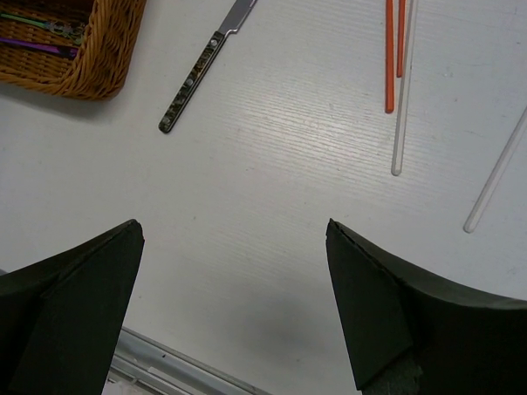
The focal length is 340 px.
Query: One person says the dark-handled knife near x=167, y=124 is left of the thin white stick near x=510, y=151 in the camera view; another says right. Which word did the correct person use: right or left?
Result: Left
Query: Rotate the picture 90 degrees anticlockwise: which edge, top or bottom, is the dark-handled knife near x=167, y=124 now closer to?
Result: Bottom
